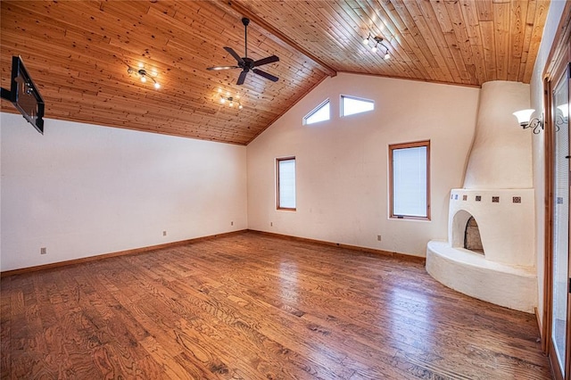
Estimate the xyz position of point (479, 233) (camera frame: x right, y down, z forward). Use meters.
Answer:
(2.85, 0.64, 3.72)

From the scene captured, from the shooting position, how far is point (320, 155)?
629 centimetres

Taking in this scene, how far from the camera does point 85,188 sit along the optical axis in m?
5.10

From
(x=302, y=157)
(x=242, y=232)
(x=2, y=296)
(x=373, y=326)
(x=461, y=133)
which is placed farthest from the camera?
(x=242, y=232)

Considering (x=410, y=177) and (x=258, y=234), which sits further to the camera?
(x=258, y=234)

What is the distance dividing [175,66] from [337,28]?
9.03 feet

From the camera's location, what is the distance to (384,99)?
5176mm

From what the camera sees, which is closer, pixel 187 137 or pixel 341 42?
pixel 341 42

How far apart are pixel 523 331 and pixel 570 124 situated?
207 cm

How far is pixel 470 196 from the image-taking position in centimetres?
358

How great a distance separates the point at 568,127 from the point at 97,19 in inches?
191

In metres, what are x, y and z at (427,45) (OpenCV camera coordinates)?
(1.80, -1.83, 3.21)

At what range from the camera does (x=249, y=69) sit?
3.70 metres

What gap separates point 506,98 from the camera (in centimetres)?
368

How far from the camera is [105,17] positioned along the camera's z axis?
10.7 ft

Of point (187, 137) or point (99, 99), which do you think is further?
point (187, 137)

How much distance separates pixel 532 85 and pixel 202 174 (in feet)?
22.0

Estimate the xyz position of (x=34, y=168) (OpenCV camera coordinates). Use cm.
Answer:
(-453, -39, 457)

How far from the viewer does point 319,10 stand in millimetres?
3189

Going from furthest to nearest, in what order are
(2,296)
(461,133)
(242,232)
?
(242,232) > (461,133) > (2,296)

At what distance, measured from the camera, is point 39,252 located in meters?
4.62

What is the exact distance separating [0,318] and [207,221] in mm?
4447

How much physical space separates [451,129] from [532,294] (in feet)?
9.12
